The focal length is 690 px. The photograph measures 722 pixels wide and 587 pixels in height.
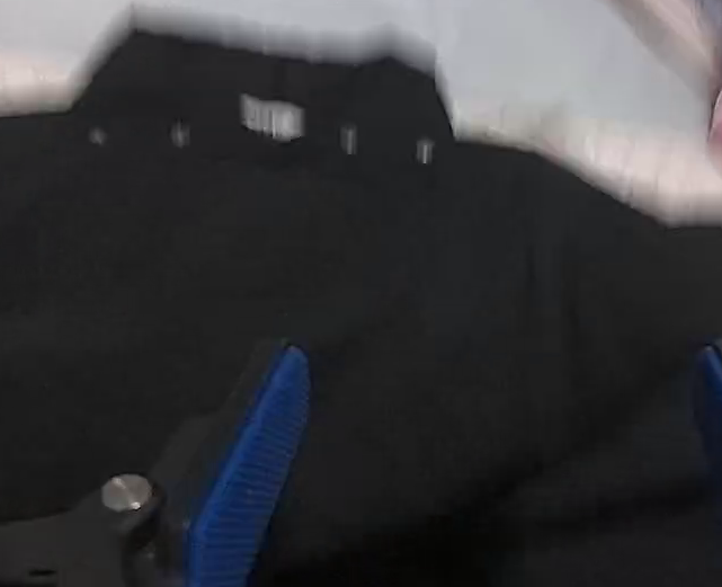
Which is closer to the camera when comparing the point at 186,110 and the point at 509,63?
the point at 186,110

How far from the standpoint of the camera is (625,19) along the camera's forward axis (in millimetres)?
872

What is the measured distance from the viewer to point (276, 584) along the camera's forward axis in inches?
8.91

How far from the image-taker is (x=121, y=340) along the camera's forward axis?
0.28m

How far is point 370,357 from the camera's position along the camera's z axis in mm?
307

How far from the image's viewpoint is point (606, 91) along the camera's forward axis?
649mm

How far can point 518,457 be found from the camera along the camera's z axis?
0.27 metres

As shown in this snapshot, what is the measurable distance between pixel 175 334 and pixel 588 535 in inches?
7.33

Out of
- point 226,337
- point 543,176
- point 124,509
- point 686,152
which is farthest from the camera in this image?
point 686,152

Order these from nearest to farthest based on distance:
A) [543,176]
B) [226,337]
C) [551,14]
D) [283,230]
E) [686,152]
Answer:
[226,337], [283,230], [543,176], [686,152], [551,14]

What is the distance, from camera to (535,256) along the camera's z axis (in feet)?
1.23

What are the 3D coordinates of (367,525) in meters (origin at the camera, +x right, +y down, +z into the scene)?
(0.000, 0.084, 0.244)

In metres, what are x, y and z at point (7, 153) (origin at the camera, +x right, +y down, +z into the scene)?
(-0.194, -0.066, 0.336)

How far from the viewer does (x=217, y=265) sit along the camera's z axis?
0.33 m

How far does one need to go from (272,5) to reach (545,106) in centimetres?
26.5

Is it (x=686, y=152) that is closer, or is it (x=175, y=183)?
(x=175, y=183)

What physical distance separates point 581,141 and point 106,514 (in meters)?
0.54

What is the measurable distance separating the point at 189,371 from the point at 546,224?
22.6 centimetres

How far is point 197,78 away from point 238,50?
0.195ft

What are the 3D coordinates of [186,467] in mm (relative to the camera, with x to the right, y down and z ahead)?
(-24, 24, 91)

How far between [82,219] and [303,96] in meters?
0.19

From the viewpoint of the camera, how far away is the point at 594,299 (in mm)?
348
